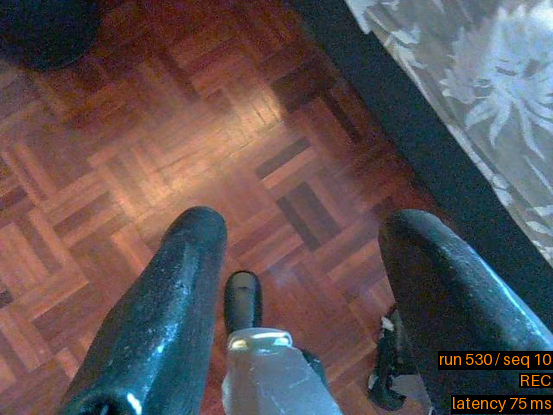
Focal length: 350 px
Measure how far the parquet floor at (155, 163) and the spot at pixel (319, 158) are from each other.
32.3 cm
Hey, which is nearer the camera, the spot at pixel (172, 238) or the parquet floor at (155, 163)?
The spot at pixel (172, 238)
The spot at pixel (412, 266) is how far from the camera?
8.5 cm
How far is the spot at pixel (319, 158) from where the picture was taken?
70.6 cm
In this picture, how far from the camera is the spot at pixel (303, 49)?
71.7 cm
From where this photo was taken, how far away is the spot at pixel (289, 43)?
71.6 cm
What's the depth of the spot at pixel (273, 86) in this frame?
70.8 cm
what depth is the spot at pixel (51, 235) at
65.6 cm
